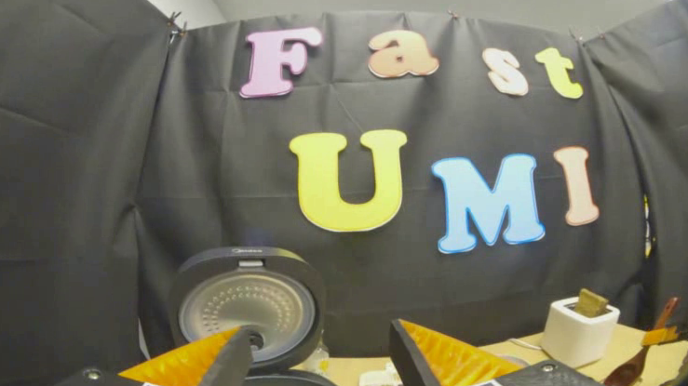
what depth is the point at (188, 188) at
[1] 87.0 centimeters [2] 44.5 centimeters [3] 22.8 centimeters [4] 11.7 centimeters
1
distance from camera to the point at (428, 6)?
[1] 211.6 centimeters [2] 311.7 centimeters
1
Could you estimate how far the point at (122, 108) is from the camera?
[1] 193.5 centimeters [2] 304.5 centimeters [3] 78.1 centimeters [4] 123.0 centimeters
3
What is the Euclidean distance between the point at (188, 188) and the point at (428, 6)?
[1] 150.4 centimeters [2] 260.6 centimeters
2
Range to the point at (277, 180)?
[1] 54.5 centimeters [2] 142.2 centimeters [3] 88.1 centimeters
3
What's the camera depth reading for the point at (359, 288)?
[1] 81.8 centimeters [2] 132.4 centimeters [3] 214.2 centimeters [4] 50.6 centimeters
1
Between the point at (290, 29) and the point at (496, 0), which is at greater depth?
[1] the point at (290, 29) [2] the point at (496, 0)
2
